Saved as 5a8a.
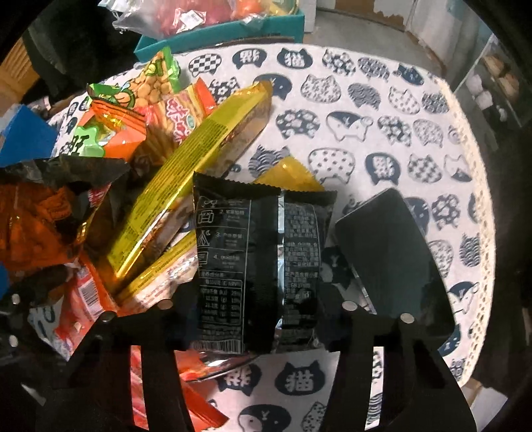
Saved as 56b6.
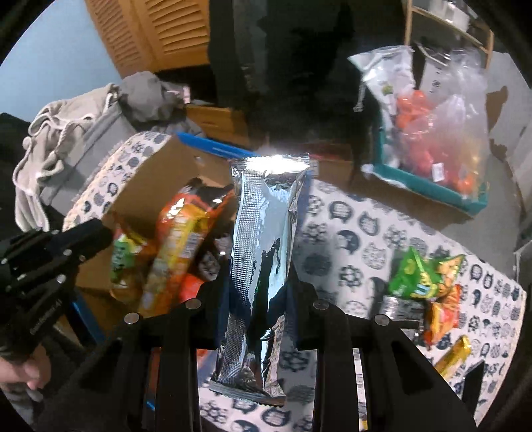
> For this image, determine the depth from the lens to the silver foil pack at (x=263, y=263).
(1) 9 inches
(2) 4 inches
2
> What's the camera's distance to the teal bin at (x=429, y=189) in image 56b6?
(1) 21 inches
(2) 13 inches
2
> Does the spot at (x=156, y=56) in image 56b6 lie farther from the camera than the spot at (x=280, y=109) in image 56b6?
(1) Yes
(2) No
1
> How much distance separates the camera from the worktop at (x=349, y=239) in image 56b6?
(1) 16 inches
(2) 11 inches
2
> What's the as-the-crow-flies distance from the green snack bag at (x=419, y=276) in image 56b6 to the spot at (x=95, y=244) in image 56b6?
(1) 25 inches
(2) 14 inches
2
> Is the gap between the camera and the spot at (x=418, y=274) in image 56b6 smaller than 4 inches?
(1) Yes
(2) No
2
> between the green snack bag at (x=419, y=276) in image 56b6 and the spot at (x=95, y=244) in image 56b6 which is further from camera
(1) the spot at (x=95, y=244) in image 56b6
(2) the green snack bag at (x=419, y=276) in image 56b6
2
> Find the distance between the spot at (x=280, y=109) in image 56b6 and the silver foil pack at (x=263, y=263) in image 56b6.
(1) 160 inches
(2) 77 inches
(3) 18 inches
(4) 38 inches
3
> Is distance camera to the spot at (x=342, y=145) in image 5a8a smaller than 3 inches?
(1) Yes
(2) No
2
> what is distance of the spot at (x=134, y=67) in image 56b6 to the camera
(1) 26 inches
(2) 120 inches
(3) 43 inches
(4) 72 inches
1
